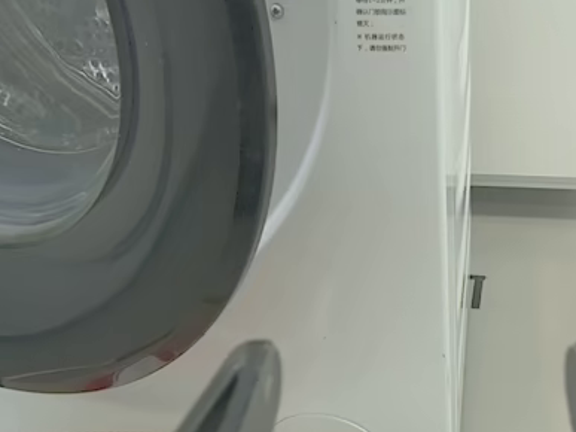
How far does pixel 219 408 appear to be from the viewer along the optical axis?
90 mm

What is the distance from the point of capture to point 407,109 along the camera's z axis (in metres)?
0.423

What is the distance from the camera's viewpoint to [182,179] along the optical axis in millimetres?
382

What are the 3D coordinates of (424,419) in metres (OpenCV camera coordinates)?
(0.103, 0.153, 0.535)

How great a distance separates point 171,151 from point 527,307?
62.7 cm

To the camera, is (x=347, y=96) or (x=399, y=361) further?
(x=399, y=361)

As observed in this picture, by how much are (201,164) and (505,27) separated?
700mm

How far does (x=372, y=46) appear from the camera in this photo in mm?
410

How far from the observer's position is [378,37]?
0.408 meters

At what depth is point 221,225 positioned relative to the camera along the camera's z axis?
0.381 m

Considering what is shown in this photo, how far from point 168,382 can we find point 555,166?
2.260ft

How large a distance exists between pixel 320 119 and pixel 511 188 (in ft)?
2.542

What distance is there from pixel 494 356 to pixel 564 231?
32.0cm

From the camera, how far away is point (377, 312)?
1.622 feet

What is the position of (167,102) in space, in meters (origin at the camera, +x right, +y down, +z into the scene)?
(-0.055, -0.053, 0.366)

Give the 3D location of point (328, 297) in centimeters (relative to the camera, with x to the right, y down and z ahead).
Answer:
(2.8, 5.5, 49.8)

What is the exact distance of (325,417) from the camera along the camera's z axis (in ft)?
1.813

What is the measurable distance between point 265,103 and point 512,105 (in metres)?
0.737

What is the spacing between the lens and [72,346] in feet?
1.551

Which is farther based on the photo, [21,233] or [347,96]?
[21,233]
